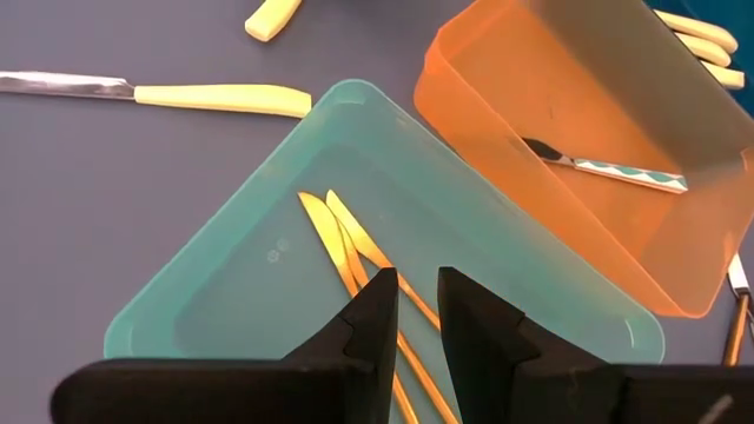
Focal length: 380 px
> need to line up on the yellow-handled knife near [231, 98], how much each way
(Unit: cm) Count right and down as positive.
-11, -4
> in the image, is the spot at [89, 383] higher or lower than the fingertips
lower
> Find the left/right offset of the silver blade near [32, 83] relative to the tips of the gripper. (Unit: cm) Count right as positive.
-22
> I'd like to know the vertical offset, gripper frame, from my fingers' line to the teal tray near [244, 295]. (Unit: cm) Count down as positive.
7
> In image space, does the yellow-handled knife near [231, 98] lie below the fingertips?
no
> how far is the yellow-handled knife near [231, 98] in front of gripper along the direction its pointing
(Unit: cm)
16
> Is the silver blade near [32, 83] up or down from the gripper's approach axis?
up
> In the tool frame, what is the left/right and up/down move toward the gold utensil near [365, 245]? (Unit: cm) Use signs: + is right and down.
-2, 5
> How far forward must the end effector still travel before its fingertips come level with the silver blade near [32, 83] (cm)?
14
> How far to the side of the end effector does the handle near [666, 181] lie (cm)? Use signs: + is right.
25
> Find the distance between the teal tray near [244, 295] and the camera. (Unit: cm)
23
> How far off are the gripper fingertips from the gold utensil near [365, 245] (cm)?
15
